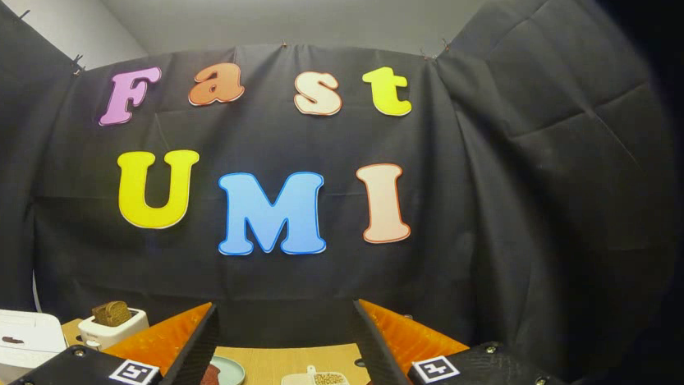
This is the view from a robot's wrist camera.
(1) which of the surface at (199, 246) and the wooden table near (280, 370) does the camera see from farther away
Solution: The surface at (199, 246) is further.
